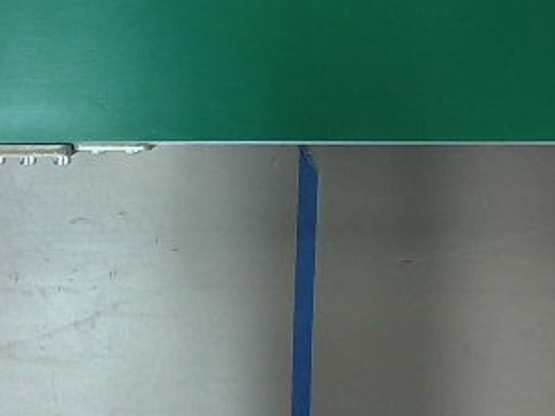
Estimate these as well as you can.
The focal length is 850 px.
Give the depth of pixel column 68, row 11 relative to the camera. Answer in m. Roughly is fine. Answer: 0.35
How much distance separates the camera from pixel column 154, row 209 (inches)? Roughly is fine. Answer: 17
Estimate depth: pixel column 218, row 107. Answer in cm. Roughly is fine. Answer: 36
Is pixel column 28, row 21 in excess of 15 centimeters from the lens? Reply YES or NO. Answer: YES
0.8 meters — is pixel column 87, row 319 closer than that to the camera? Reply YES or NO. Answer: YES
